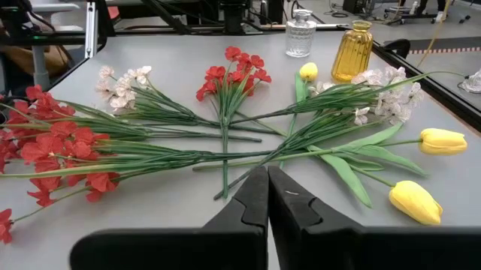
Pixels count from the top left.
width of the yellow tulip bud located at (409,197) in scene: 31 mm
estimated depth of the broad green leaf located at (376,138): 334 mm
